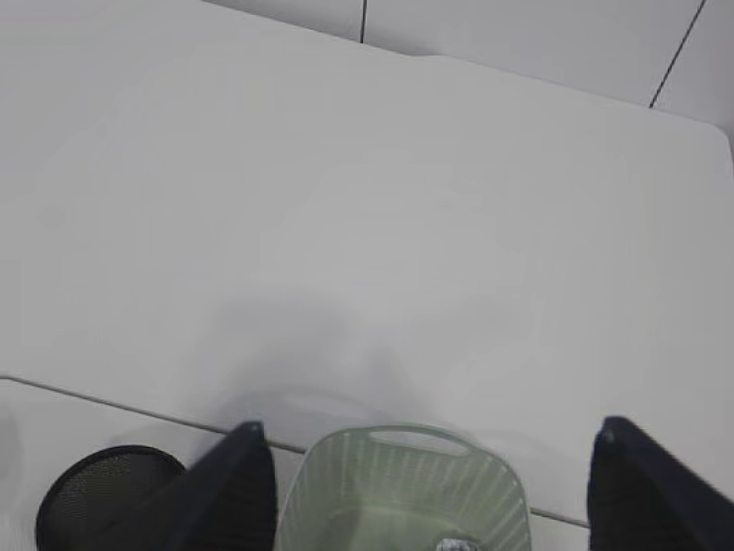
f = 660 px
> Taking min over x of the image's centre point and the pen holder located at (95,494), which would be picked, the object or the centre?
the object
> If the arm reached for the image centre instead of the pen holder located at (95,494), which way would it need to shift to reach the pen holder located at (95,494), left or right?
left
